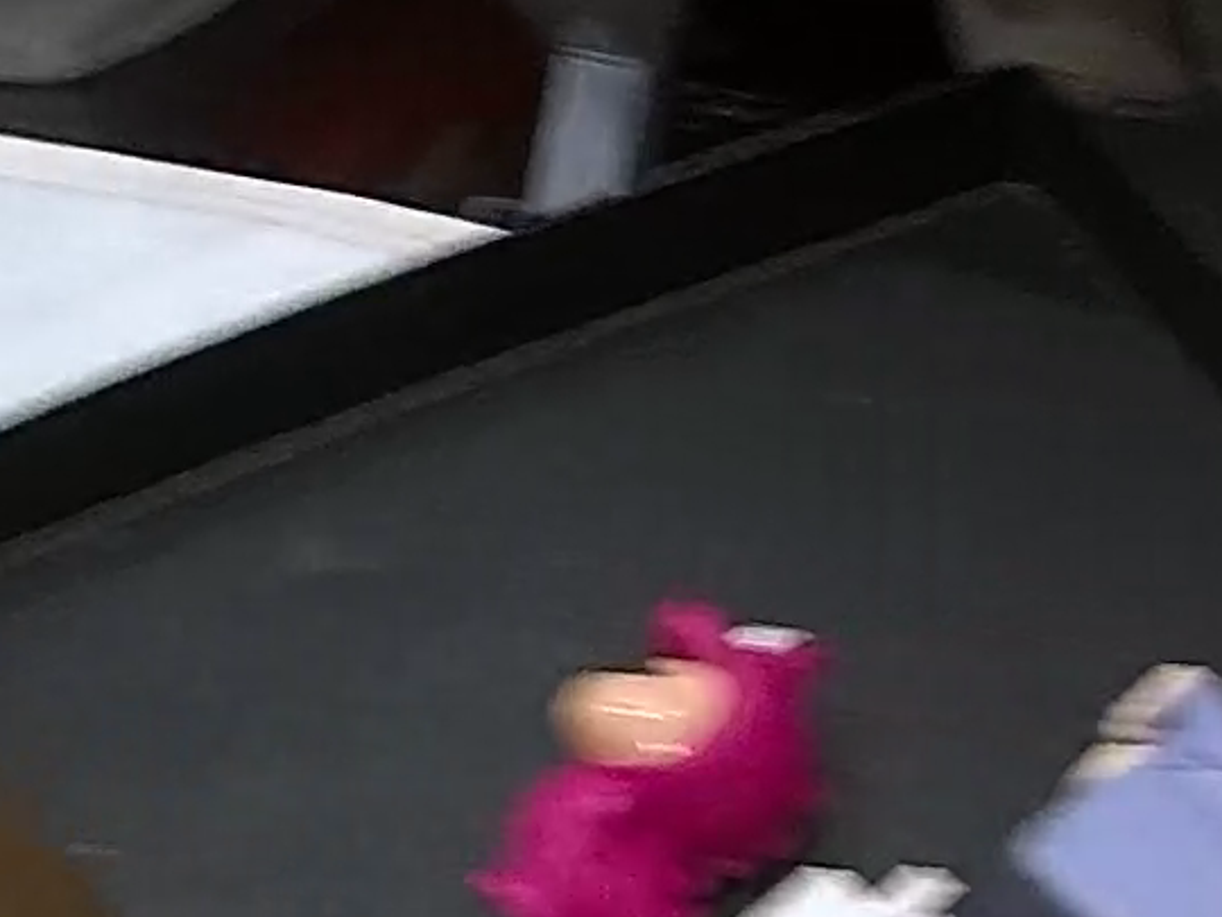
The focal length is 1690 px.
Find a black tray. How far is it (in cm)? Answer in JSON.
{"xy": [904, 386], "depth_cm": 32.7}
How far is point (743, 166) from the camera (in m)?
0.339
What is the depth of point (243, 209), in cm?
42.0
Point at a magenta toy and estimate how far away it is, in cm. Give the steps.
Pixel: (689, 784)
Edge pixels: (561, 741), (795, 850)
Apparent size = √((795 − 561)² + (850 − 741)²) = 258 px
Physical size ≈ 4.2 cm
Distance from the camera = focal length × physical size / apparent size = 1690 × 4.2 / 258 = 27.5 cm
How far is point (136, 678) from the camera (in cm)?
33.2
